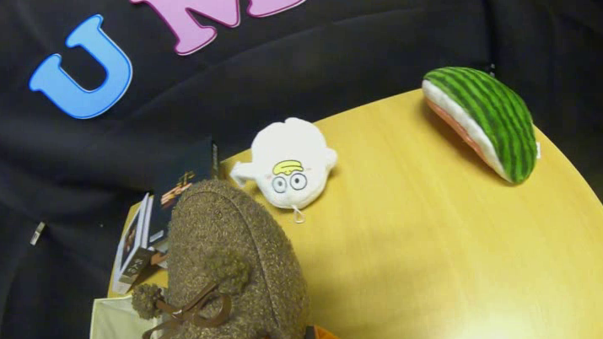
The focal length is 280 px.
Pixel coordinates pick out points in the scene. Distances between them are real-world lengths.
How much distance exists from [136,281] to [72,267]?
2.087 ft

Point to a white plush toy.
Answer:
(288, 161)

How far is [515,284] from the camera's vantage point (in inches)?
10.39

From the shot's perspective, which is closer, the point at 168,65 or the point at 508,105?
the point at 508,105

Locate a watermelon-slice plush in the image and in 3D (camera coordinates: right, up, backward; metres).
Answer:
[487, 119], at (0.272, 0.100, -0.341)

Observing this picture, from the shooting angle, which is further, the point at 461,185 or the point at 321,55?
the point at 321,55

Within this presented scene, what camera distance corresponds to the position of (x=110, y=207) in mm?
864

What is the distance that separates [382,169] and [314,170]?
14.1cm

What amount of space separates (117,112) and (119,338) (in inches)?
26.84

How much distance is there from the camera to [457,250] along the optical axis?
1.127 ft

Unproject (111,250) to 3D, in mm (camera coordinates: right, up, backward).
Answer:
(-855, -368, -978)

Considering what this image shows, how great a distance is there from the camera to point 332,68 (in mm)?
739

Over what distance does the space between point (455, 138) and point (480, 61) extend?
54.0cm

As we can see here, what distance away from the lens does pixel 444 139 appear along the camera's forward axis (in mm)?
529

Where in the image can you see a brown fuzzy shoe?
[234,266]

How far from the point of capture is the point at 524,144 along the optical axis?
12.94 inches

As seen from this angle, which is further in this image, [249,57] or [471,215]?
[249,57]

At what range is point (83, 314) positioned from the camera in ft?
2.321

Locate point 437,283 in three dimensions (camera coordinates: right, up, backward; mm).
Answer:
(191, -172, -318)

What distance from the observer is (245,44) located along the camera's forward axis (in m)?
0.650
